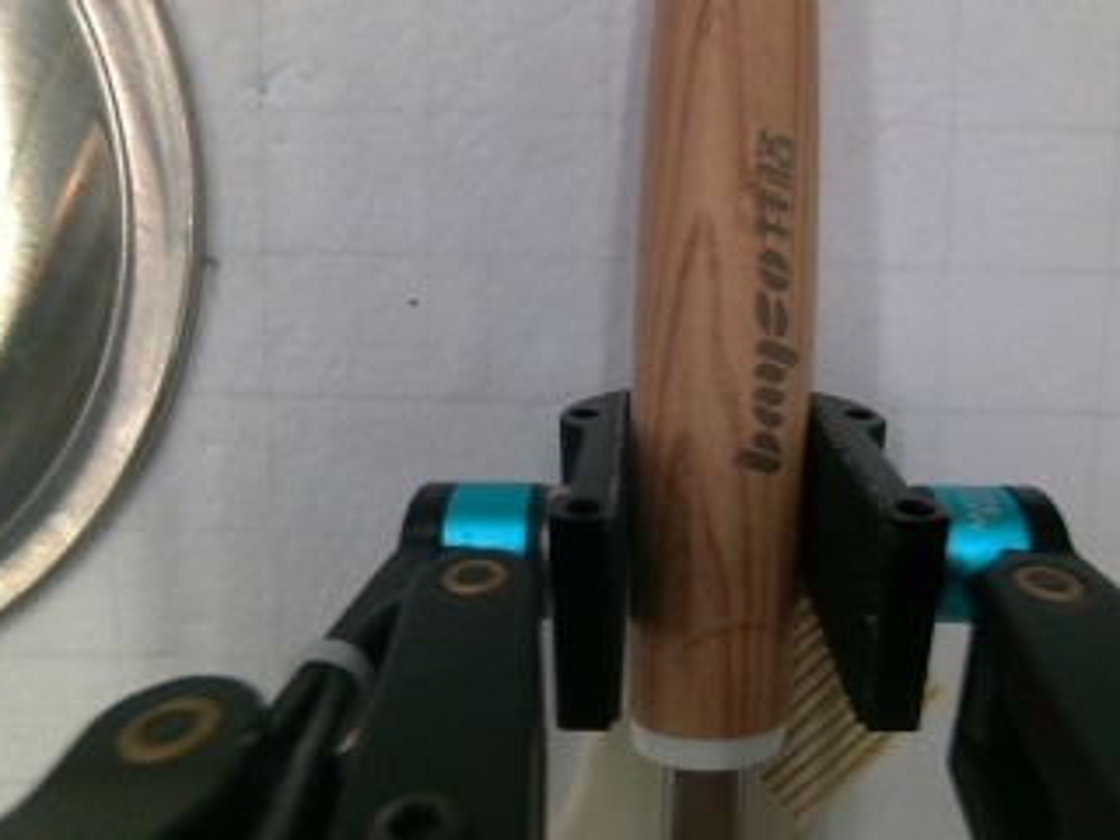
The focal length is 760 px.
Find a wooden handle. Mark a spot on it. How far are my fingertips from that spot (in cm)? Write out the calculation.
Where the fingertips would meet: pixel (710, 462), depth ≈ 11.2 cm
Wooden handle: pixel (719, 397), depth ≈ 7.7 cm
Ahead = object depth - fingertip depth = 7.7 - 11.2 = -3.5 cm
Right of the fingertips ≈ -0.2 cm
Down from the fingertips ≈ -0.9 cm
Distance = √(ahead² + right² + down²) = √((-3.5)² + (-0.2)² + (-0.9)²) = 3.6 cm
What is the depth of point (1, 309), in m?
0.102
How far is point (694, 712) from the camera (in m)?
0.078
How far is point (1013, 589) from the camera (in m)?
0.066
